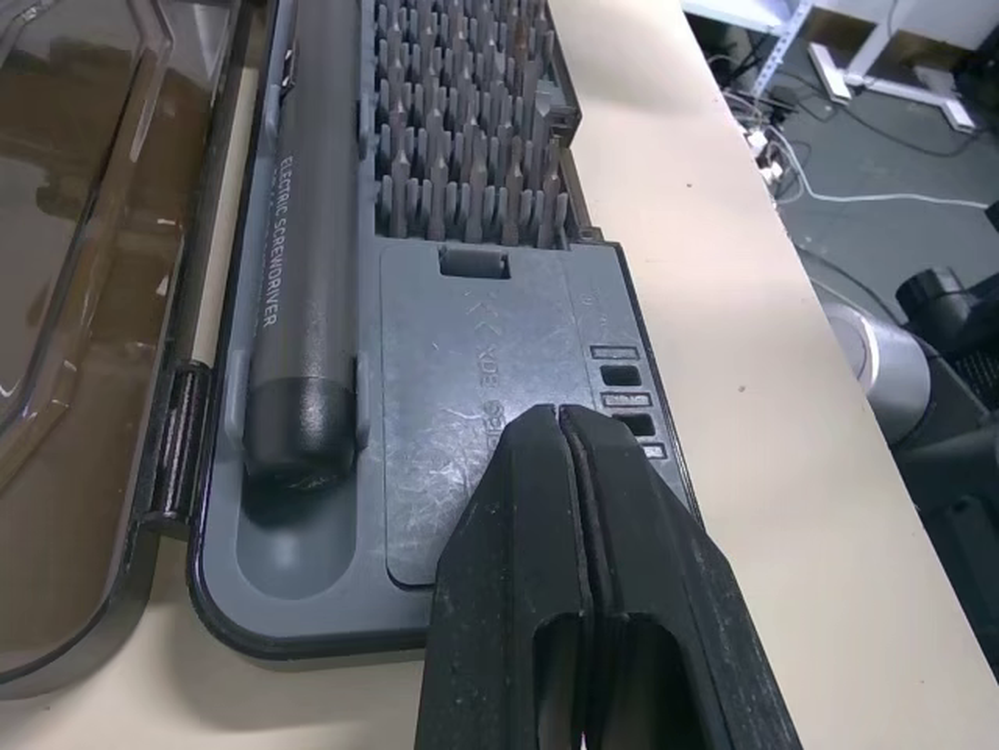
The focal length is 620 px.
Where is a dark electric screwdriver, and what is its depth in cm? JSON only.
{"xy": [300, 430], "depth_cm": 8.8}
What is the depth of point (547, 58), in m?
0.167
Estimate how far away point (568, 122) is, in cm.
15.6
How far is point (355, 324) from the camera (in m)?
0.104
